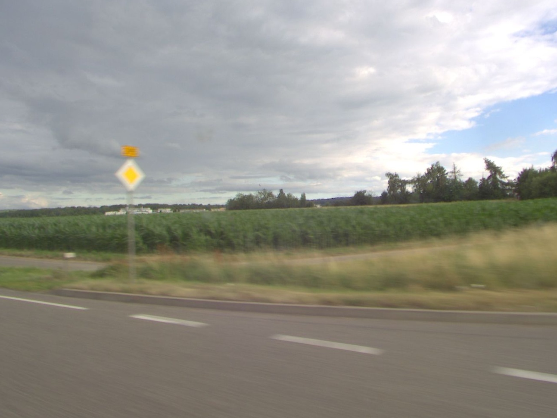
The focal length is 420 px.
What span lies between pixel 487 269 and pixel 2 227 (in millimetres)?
32158

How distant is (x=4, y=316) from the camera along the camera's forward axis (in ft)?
24.9

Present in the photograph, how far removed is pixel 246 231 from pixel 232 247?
1.13 metres

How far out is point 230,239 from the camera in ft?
72.5

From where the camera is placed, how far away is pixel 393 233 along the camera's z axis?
24.1m

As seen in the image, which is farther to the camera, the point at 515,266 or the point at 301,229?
the point at 301,229

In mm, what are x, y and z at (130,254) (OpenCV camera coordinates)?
(-7662, 2288, 22544)

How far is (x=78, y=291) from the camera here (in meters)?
9.70

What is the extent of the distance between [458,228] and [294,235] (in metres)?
10.9

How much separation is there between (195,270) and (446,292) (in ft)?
24.6

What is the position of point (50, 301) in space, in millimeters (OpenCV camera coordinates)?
(-4758, 1858, 9150)

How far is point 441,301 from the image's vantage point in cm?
699

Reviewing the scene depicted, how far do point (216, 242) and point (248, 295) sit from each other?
14.1m

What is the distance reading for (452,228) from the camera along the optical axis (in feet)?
84.1

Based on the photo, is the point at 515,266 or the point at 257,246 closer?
the point at 515,266

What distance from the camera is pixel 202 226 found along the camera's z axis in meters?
23.4

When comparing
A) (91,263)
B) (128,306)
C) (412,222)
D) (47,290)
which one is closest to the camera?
(128,306)

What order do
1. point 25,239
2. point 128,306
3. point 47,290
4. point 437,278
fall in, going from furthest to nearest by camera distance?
point 25,239, point 47,290, point 437,278, point 128,306

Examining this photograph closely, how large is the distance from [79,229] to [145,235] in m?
4.91

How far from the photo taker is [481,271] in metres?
9.18

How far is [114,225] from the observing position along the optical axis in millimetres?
25009

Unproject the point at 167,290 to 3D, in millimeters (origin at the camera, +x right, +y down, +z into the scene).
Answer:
(-2320, 1645, 9007)

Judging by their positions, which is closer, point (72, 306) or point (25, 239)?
point (72, 306)
